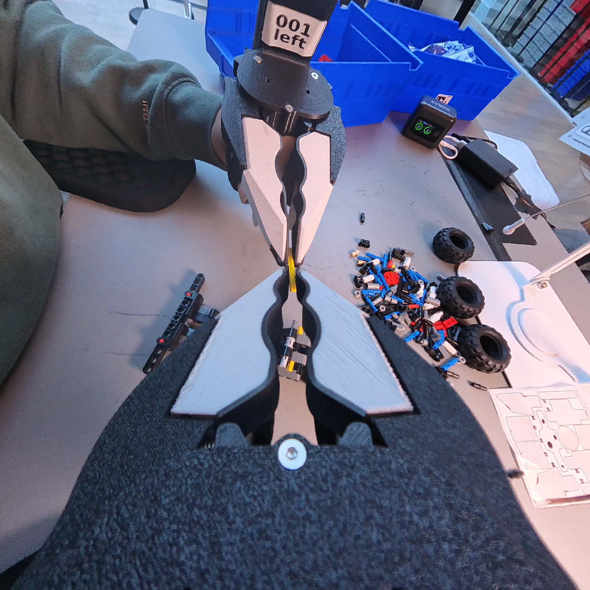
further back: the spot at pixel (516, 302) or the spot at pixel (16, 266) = the spot at pixel (516, 302)
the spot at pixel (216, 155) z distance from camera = 26 cm
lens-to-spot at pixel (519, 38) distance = 365 cm
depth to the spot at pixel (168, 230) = 28 cm
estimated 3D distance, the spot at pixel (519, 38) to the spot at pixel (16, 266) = 621 cm
